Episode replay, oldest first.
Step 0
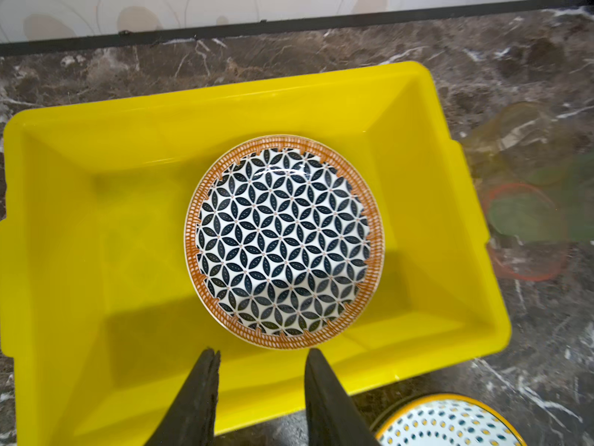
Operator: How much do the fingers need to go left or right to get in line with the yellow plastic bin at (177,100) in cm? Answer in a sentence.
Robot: For the fingers to line up with the yellow plastic bin at (177,100), the hand should shift 6.6 cm left.
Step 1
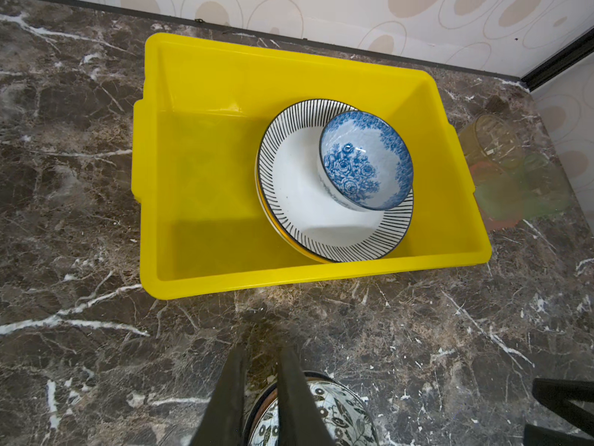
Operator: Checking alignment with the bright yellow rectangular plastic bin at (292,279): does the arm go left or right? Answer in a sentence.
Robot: Relative to my fingers, the bright yellow rectangular plastic bin at (292,279) is on my right.
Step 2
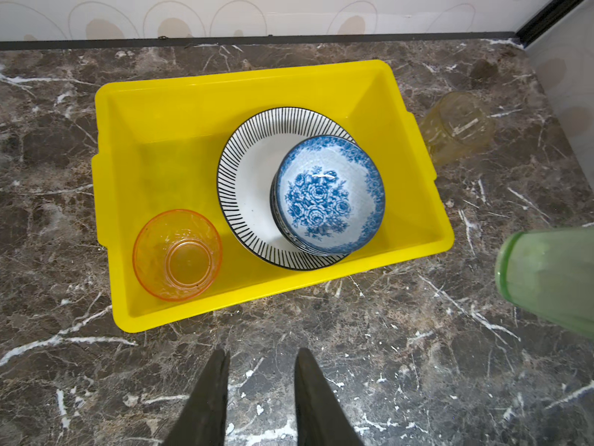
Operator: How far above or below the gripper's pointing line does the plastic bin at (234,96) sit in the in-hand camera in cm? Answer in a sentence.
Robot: In the eye-in-hand camera, the up/down gap between the gripper's aim and the plastic bin at (234,96) is 7.9 cm up.
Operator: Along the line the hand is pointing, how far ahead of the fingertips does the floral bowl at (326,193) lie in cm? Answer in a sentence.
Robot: In the pointing direction, the distance still to close between the jaws and the floral bowl at (326,193) is 21.9 cm.
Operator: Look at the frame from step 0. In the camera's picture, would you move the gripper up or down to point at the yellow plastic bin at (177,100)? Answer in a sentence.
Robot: In the camera picture, the jaws need to travel toward the yellow plastic bin at (177,100) by going up.
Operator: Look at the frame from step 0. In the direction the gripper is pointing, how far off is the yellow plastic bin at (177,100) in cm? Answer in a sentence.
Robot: Only counting the approach direction, the yellow plastic bin at (177,100) is forward of the fingertip plane by 16.6 cm.
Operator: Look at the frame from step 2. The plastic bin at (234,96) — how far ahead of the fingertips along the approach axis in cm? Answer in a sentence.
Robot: Measured along the approach axis, the fingertips are short of the plastic bin at (234,96) by 28.8 cm.
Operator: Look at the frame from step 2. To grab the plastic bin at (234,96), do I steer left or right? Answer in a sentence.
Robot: In the photo, the plastic bin at (234,96) is found to the left of the gripper.
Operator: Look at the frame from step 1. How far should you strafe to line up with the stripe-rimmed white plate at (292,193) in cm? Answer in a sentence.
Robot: Lining my fingers up with the stripe-rimmed white plate at (292,193) takes a sideways move of 4.4 cm right.
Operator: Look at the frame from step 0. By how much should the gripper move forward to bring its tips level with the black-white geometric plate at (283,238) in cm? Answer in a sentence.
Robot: The forward distance from the fingertips along the gripper's pointing direction to the black-white geometric plate at (283,238) is 17.8 cm.
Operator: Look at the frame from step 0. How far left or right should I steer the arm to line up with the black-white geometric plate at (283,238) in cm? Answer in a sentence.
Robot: The left-right offset of the black-white geometric plate at (283,238) with respect to the end effector is 2.8 cm right.
